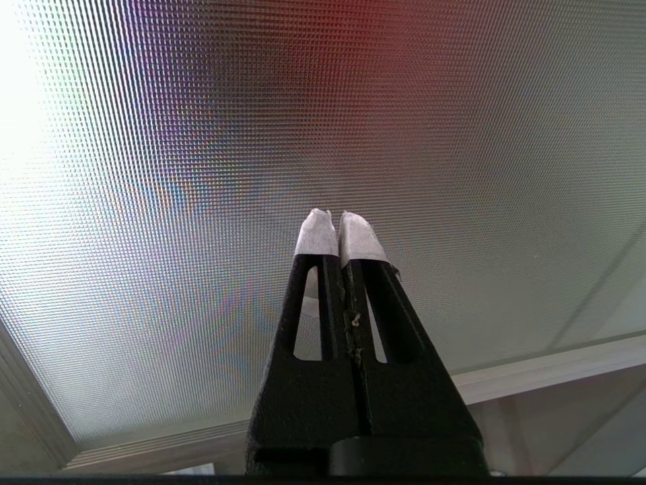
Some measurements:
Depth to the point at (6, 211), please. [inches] approximately 9.9 in
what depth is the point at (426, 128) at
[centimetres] approximately 29.3 cm
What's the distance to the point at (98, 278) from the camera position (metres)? approximately 0.301 m
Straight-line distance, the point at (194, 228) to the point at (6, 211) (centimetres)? approximately 11.3 cm
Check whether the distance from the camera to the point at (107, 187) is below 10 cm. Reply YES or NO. NO
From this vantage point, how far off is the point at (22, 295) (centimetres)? approximately 29.2 cm
